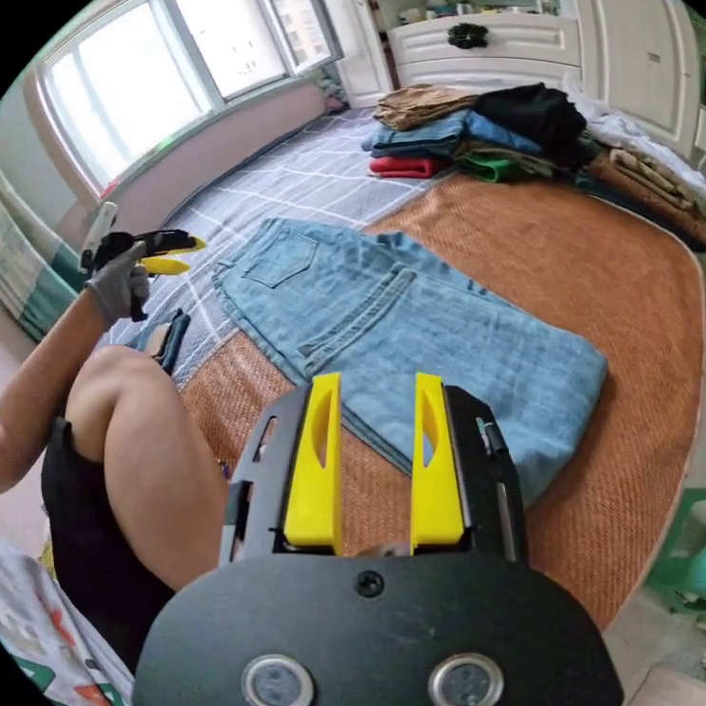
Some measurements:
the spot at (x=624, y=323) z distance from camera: 25.7 centimeters.
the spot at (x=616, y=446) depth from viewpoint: 18.6 centimeters.
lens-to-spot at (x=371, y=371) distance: 33.1 centimeters.
